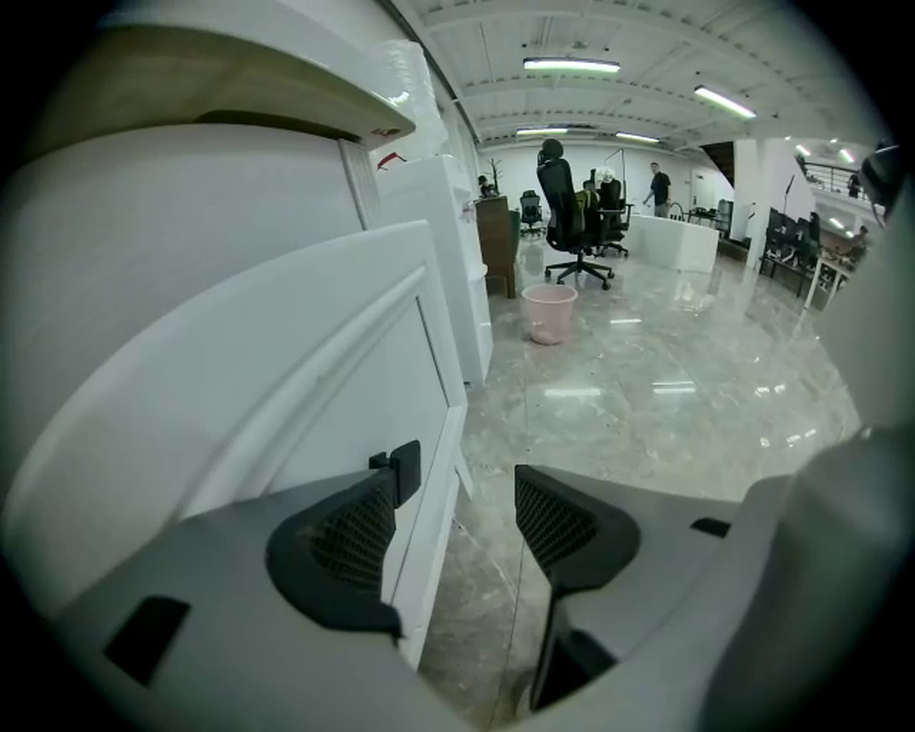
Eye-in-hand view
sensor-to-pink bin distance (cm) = 93
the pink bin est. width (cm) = 23
